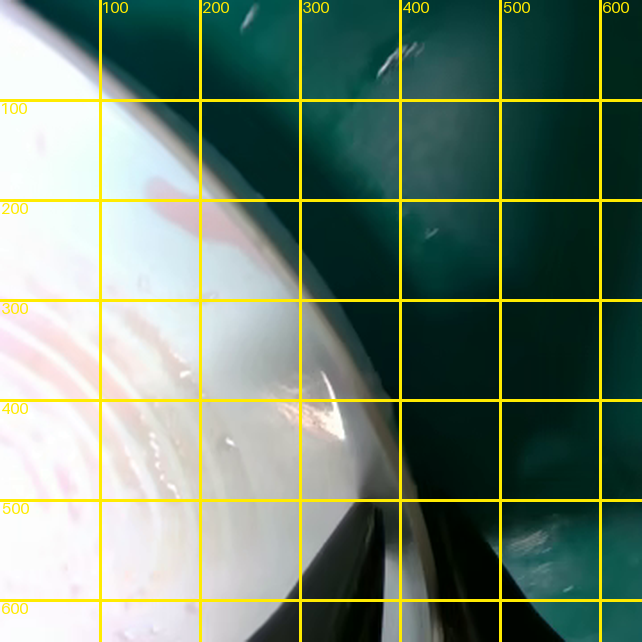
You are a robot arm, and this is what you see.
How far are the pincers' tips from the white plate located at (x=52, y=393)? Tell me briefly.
Approximately 6.5 centimetres.
